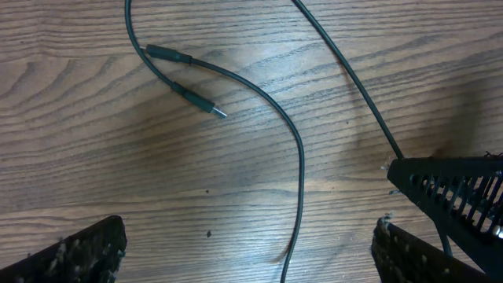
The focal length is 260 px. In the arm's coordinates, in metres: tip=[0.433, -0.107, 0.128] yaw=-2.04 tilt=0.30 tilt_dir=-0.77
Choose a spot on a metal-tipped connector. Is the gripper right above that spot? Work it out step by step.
Metal-tipped connector: pixel (215, 110)
Spot straight below the gripper: (237, 154)
Gap right in the picture: about -0.019 m
Gap up in the picture: about 0.039 m
Picture right, in the arm's axes = (cos(yaw), sin(yaw)) = (cos(-2.04), sin(-2.04)) = (-0.452, -0.892)
Picture up, in the arm's axes = (-sin(yaw), cos(yaw)) = (0.892, -0.452)
Move = gap right * picture right + gap up * picture up = -0.019 * (-0.452, -0.892) + 0.039 * (0.892, -0.452) = (0.043, -0.001) m
Target = tip + move = (0.433, -0.107) + (0.043, -0.001) = (0.476, -0.108) m
Length of the move = sqrt(0.043^2 + (-0.001)^2) = 0.043 m
Lined up (within 0.02 m)? 0.043 >= 0.02, so no
